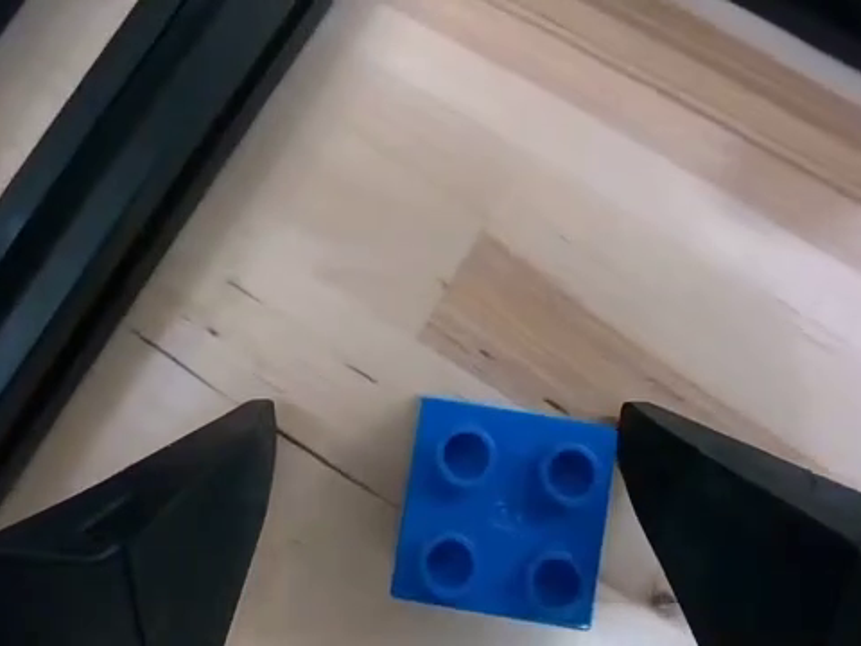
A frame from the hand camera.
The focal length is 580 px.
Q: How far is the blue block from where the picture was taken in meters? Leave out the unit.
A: 0.09
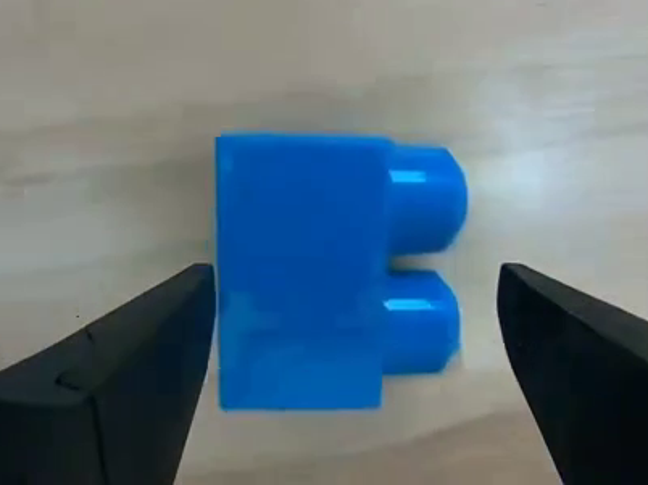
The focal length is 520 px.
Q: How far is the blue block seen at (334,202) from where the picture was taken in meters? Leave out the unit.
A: 0.11
